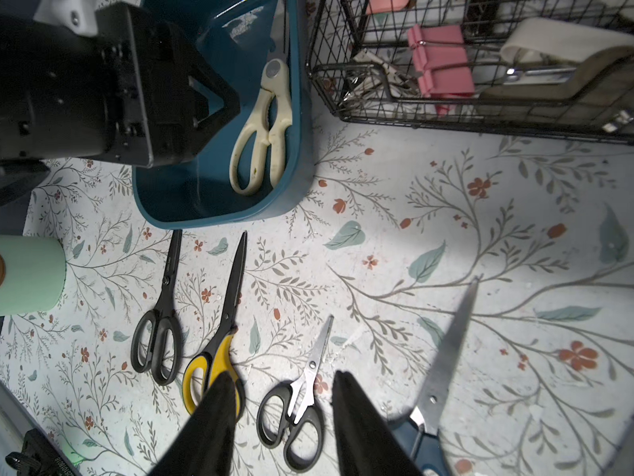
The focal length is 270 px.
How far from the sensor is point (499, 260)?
18.9cm

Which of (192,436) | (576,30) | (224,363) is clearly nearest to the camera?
(192,436)

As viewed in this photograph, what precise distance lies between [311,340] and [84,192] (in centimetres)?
38.2

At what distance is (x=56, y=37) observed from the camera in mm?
103

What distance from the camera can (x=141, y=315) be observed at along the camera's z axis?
0.294 m

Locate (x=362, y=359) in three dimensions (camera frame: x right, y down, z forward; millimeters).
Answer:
(34, 87, 212)

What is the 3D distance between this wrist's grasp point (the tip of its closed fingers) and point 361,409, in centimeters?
3.0

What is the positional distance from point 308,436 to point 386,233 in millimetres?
166

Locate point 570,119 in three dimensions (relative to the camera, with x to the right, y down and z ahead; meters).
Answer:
(0.141, -0.062, 0.167)

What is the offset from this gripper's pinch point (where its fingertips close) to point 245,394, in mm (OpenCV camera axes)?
(-56, 85, 147)

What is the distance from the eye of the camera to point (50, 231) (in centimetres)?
37.2

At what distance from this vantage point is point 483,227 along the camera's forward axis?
193mm

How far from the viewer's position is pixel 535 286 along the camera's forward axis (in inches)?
7.19

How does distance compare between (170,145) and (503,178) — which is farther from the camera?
(503,178)

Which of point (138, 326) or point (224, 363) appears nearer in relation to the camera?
point (224, 363)

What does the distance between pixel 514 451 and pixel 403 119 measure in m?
0.214

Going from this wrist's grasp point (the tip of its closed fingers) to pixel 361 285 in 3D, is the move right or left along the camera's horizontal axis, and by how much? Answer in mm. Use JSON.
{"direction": "right", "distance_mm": 44}

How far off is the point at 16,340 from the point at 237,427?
0.435 meters

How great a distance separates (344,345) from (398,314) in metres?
0.048

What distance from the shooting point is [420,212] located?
0.206m

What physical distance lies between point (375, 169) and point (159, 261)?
0.251m

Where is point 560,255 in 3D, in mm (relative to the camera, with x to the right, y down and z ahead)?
(146, 10, 180)

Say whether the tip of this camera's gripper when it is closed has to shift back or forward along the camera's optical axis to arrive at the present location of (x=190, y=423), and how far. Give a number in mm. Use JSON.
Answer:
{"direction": "back", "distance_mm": 28}

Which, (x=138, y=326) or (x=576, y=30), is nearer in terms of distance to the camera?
(x=576, y=30)

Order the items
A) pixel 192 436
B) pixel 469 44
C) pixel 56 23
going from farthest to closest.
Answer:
pixel 469 44
pixel 56 23
pixel 192 436

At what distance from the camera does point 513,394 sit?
0.182 metres

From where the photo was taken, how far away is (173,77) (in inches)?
5.08
